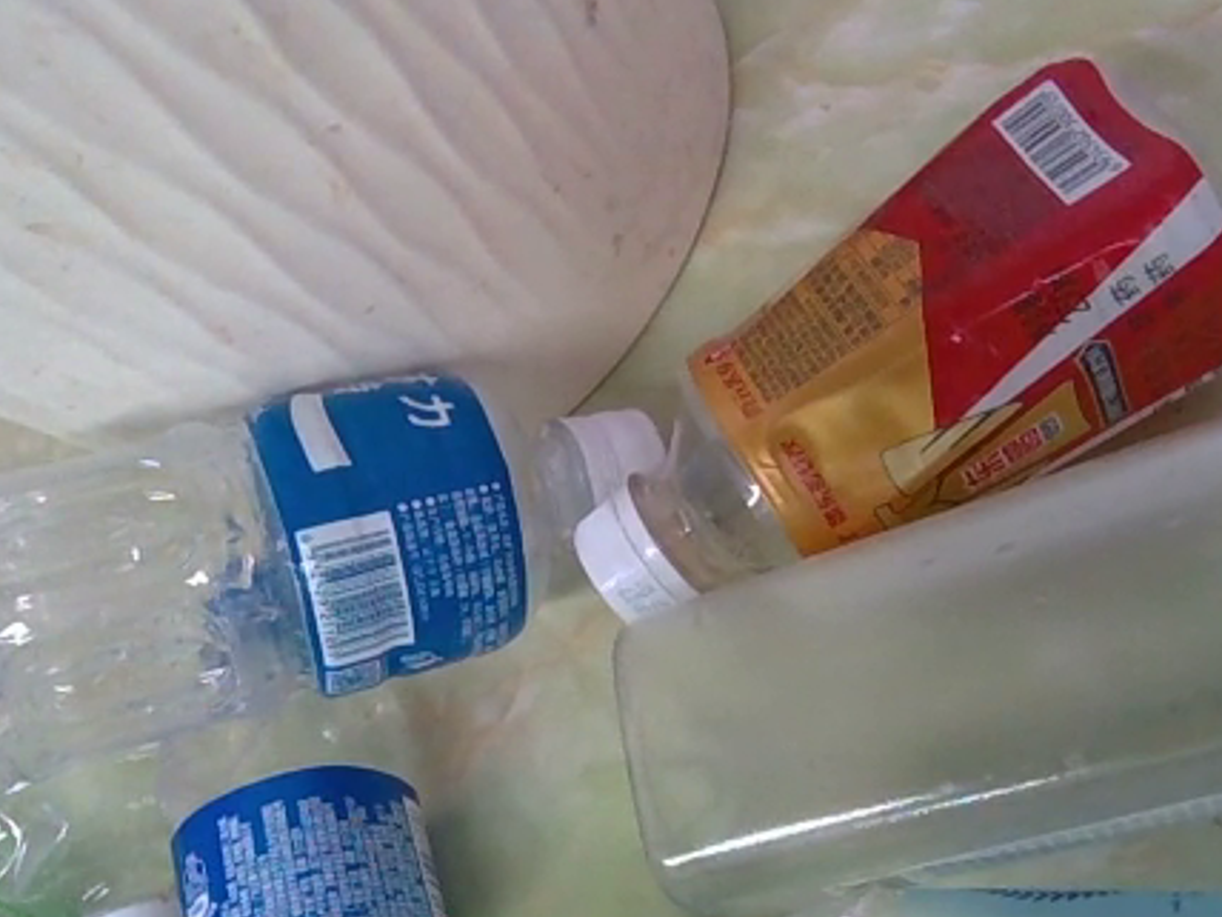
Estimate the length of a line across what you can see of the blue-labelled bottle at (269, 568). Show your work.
Real size ≈ 5.5 cm
Endpoints: (228, 424), (303, 684)
Size in the image = √((303 - 228)² + (684 - 424)²) = 271 px
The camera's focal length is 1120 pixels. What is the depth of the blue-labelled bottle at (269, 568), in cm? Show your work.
Depth = focal length × real size / size in the image = 1120 × 5.5 / 271 = 22.7 cm
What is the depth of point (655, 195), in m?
0.273
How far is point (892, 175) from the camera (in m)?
0.273
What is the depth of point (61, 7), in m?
0.159
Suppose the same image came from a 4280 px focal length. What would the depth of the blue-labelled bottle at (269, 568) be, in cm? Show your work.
Depth = focal length × real size / size in the image = 4280 × 5.5 / 271 = 86.9 cm
